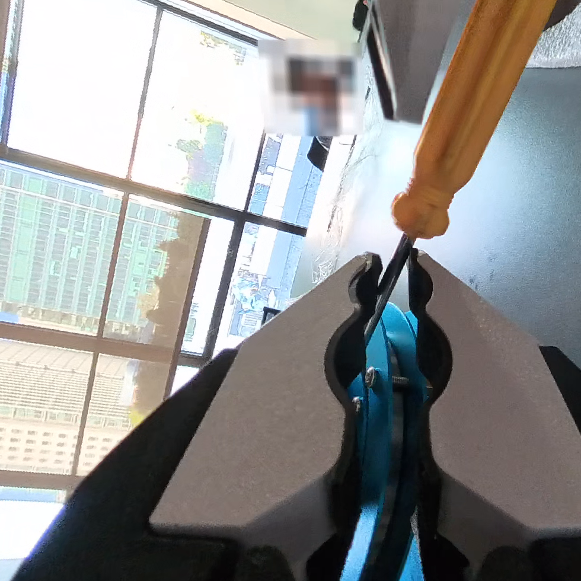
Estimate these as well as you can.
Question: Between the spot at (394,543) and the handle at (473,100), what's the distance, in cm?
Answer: approximately 12 cm

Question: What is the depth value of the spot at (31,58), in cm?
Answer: approximately 339 cm

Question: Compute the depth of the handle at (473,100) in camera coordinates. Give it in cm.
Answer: approximately 11 cm

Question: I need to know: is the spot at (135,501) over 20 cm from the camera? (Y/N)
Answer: N

